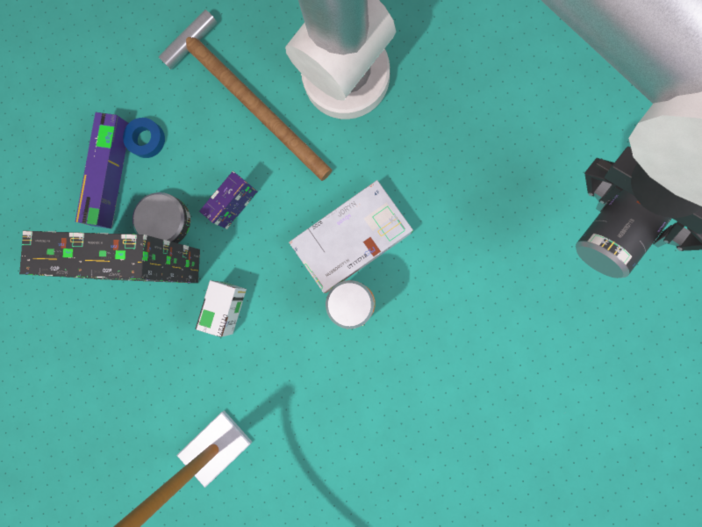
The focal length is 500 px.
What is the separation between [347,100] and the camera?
79.2cm

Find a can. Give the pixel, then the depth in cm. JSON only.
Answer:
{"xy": [161, 217], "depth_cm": 79.8}

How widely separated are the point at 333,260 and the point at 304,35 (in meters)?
0.32

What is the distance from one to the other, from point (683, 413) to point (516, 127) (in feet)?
1.66

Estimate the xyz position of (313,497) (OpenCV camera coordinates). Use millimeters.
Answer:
(-58, 366, 788)

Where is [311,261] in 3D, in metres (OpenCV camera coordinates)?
(-0.061, -0.003, 0.775)

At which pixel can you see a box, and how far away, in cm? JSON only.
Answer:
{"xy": [108, 256], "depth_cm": 63.4}

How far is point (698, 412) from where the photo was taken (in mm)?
760

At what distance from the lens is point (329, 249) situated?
774mm

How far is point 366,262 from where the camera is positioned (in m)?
0.77

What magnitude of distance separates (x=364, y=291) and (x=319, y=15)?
342 mm

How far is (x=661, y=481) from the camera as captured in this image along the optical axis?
0.76 meters

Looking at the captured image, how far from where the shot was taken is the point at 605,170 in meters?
0.53

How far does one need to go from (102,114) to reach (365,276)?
49.3cm

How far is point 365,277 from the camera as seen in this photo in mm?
806

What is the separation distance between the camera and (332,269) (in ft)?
2.53

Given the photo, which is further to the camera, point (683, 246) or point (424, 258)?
point (424, 258)
